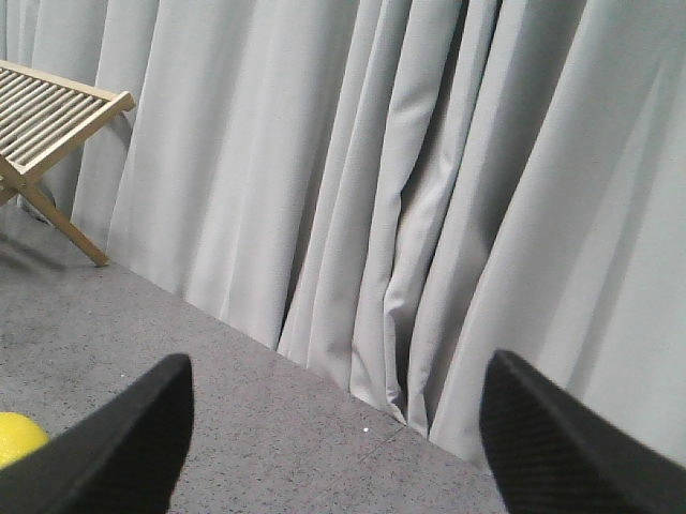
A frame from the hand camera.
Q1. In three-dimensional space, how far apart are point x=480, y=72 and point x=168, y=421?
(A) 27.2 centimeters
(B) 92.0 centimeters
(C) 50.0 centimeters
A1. C

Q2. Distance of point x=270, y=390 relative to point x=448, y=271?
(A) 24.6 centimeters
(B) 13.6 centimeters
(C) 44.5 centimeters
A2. A

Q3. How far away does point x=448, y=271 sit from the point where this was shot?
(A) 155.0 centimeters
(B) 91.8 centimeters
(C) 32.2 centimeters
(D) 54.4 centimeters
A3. D

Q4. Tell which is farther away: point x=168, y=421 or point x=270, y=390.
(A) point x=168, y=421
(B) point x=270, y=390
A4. B

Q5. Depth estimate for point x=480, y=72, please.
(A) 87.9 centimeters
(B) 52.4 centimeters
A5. B

